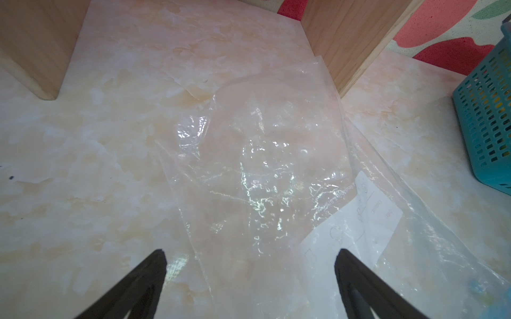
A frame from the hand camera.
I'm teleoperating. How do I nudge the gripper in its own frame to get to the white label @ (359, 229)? 12.5 cm right, 7.8 cm down and 8.8 cm forward
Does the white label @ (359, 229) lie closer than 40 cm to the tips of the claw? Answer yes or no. yes
